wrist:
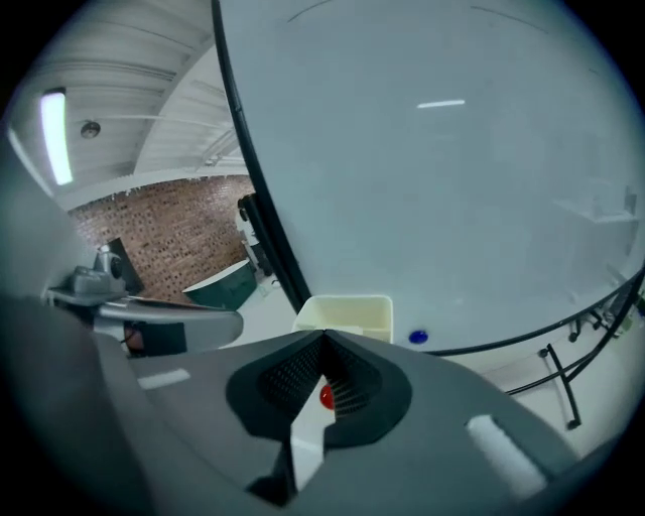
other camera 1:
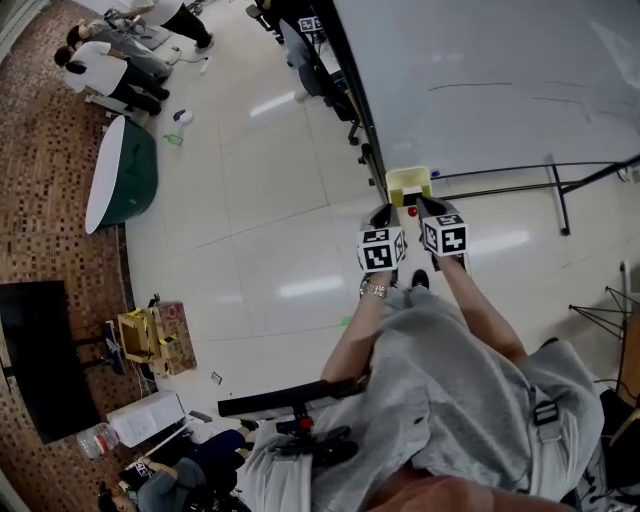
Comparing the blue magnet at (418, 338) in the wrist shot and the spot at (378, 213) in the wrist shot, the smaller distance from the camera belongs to the spot at (378, 213) in the wrist shot.
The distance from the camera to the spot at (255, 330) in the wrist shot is 1.554 m.
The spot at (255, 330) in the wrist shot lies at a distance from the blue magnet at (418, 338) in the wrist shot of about 1.804 m.
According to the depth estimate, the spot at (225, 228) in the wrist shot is 2.867 m from the camera.
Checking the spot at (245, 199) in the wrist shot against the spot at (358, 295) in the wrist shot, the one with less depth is the spot at (245, 199) in the wrist shot.
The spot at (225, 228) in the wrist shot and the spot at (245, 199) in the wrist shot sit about 3.393 m from each other.
